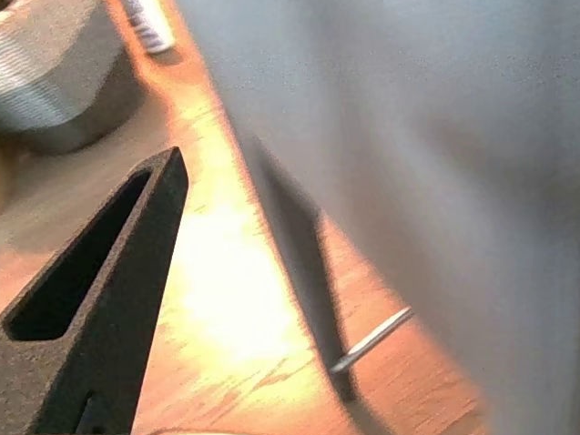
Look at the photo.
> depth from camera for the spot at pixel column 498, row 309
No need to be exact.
Roughly 0.2 metres from the viewpoint.
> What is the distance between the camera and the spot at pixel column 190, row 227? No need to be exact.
About 1.1 metres.
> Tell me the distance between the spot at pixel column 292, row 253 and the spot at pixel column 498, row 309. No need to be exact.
Close to 0.4 metres.
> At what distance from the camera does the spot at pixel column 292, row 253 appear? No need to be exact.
The spot at pixel column 292, row 253 sits about 0.6 metres away.
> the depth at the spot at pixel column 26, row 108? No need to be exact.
Roughly 1.3 metres.
